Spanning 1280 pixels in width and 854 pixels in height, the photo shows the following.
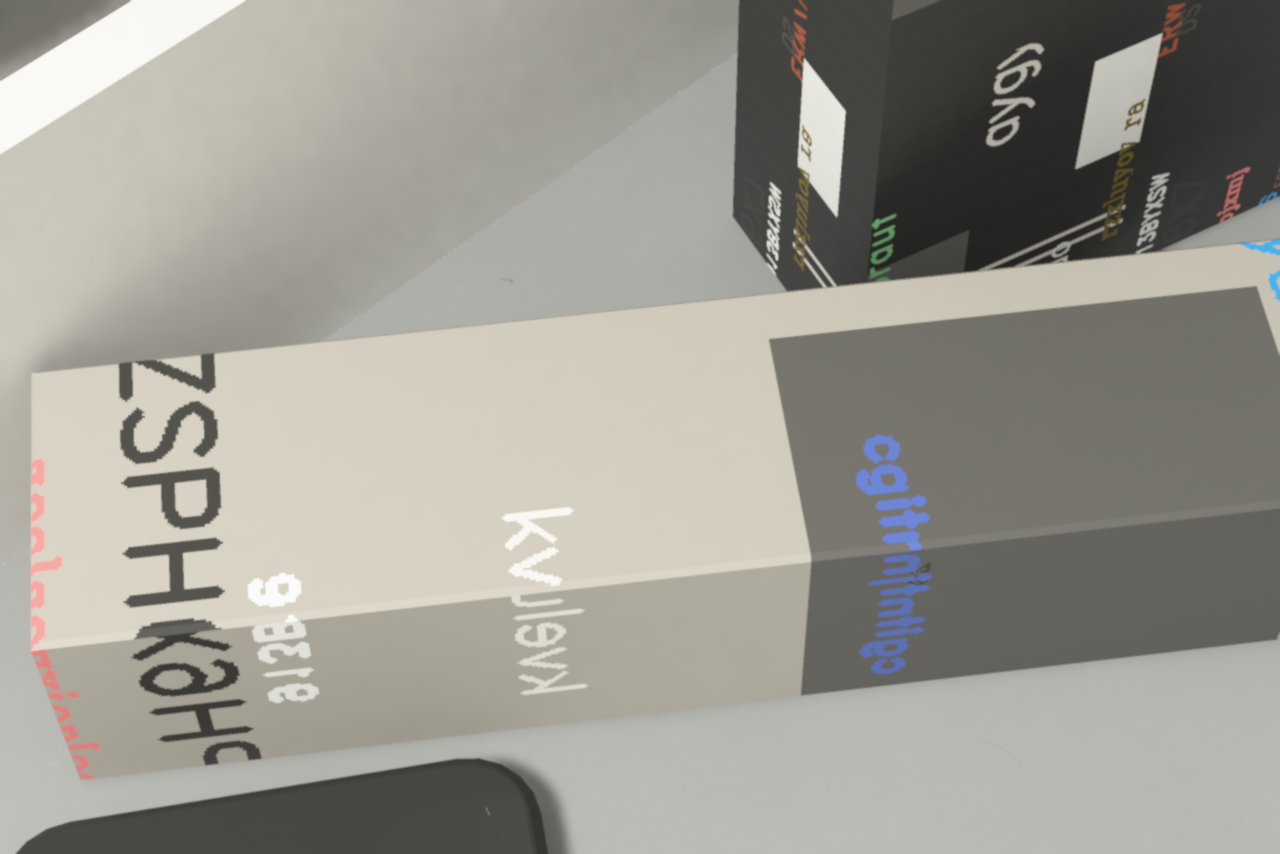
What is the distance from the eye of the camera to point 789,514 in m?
0.345

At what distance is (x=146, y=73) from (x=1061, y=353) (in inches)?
4.94

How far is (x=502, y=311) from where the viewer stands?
0.410m

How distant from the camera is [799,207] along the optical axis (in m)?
0.392

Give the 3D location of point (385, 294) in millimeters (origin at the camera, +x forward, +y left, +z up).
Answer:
(411, 39, 20)

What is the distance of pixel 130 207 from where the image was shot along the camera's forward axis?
0.355 metres

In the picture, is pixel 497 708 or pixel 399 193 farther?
pixel 399 193

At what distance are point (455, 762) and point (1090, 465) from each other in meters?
0.092

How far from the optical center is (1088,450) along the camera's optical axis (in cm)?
35.0

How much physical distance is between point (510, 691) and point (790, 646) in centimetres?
3.8

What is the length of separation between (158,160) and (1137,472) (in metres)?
0.134

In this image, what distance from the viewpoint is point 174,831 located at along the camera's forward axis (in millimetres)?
351

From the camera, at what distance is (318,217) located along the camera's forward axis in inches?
15.20

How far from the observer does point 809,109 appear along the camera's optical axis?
373mm

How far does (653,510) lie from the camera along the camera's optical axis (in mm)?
346

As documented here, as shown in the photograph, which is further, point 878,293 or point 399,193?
point 399,193

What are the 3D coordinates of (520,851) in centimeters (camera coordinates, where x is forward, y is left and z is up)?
(34.9, 1.6, -5.5)

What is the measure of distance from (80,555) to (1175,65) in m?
0.165

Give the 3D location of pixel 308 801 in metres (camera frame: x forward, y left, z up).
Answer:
(0.353, 0.044, -0.049)
